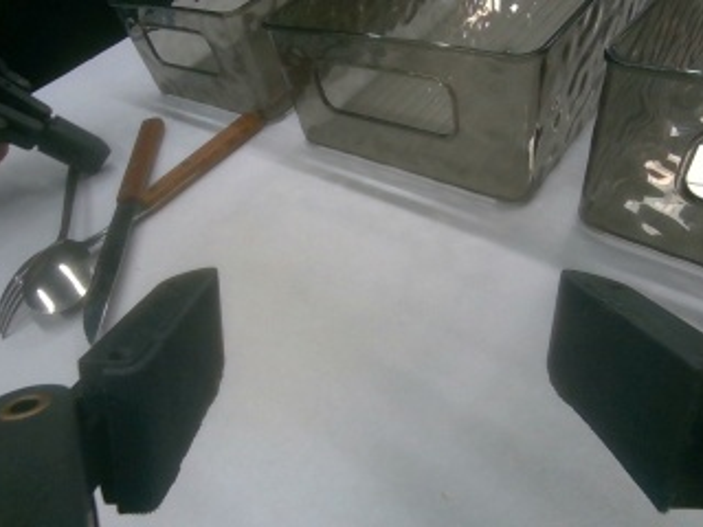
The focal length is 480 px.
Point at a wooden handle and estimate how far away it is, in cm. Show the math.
Position in the image: (247, 126)
Edges: (145, 205), (259, 115)
Size in pixels = √((259 - 145)² + (205 - 115)²) = 145 px
Actual size ≈ 9.8 cm
Distance = focal length · actual size / size in pixels = 480 · 9.8 / 145 = 32.4 cm
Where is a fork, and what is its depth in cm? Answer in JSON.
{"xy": [12, 299], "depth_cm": 25.7}
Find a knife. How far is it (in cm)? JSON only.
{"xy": [130, 196], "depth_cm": 29.4}
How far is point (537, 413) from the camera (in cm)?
16.6
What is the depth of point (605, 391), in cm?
8.3
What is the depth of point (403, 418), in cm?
17.6
